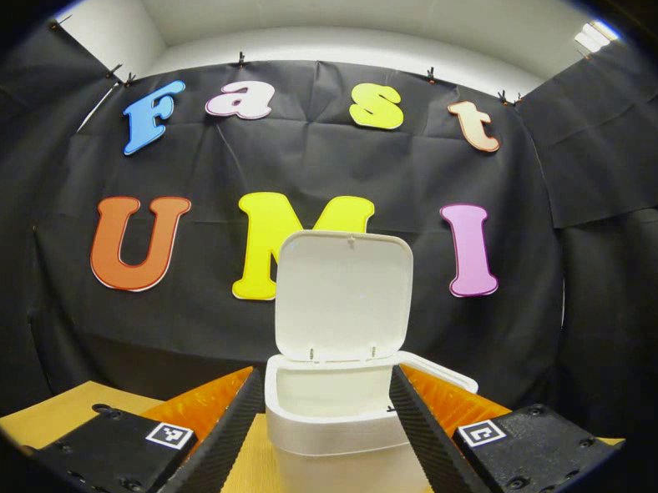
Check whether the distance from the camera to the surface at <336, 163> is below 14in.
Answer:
No.
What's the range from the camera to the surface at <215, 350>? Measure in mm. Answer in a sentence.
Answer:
The depth of the surface at <215, 350> is 509mm.
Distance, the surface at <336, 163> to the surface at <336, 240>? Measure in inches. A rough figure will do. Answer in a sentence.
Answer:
Between the surface at <336, 163> and the surface at <336, 240>, the distance is 17in.
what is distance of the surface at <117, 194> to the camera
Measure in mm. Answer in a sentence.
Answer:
Along the camera's viewing axis, the surface at <117, 194> is 554mm out.
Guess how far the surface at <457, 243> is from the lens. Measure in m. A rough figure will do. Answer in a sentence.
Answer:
Relative to the camera, the surface at <457, 243> sits at a depth of 0.65m.
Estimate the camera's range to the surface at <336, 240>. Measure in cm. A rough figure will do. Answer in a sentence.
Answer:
The distance between the lens and the surface at <336, 240> is 32cm.
